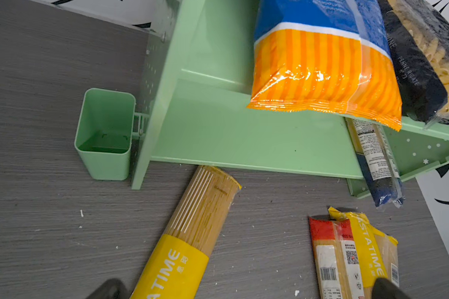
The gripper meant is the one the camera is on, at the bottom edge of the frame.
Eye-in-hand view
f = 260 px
To line the gripper up with the yellow spaghetti pack at (320, 49), it should move 6.3 cm to the right and 6.3 cm up.
Along the gripper's pointing direction, the yellow spaghetti pack at (320, 49) lies ahead of the fingertips by 15.5 cm.
